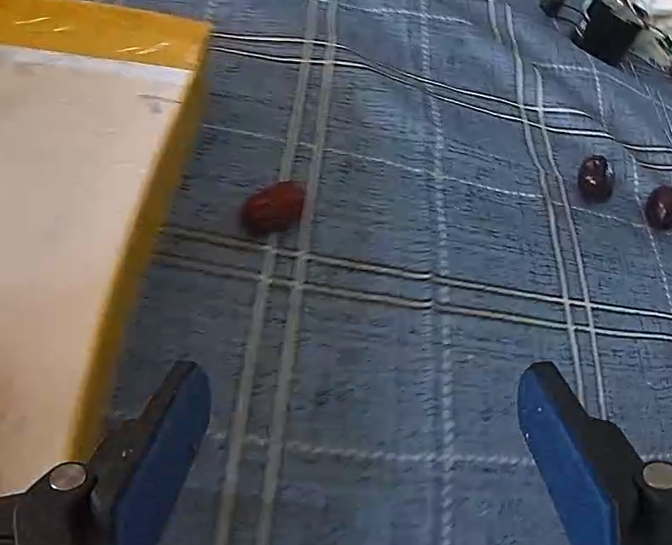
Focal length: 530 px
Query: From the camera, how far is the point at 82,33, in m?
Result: Approximately 0.250 m.
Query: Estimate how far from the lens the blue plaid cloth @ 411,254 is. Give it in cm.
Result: The camera is 25.1 cm from the blue plaid cloth @ 411,254.
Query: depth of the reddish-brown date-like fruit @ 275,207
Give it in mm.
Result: Its depth is about 230 mm.
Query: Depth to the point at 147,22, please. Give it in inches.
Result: Approximately 9.6 in.
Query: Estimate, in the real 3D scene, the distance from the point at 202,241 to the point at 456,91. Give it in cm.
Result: Approximately 20.4 cm.
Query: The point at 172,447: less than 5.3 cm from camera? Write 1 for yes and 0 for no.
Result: 0
